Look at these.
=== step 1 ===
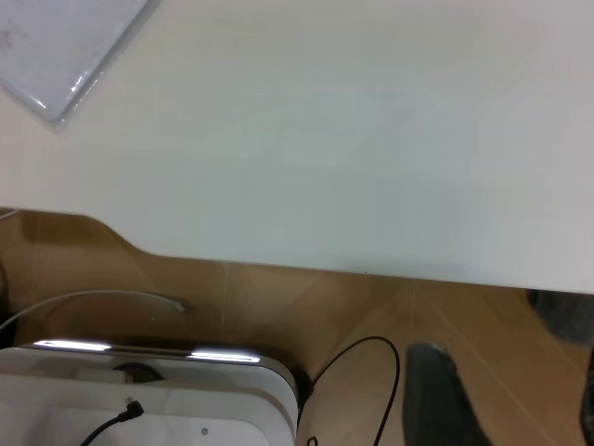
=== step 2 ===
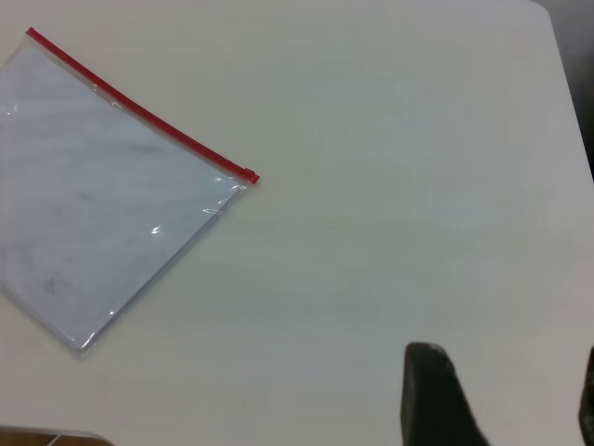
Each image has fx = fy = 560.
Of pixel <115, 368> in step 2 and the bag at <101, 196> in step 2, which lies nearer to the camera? pixel <115, 368> in step 2
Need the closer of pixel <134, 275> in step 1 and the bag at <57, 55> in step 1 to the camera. bag at <57, 55> in step 1
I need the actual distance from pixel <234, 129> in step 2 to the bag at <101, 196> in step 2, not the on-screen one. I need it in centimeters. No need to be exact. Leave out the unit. 15
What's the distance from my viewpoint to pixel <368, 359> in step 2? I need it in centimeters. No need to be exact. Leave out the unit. 48
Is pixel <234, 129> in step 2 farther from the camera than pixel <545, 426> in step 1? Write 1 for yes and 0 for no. 0
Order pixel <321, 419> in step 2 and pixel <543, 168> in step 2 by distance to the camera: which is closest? pixel <321, 419> in step 2
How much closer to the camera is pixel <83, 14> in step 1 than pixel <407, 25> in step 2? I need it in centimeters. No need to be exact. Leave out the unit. 28
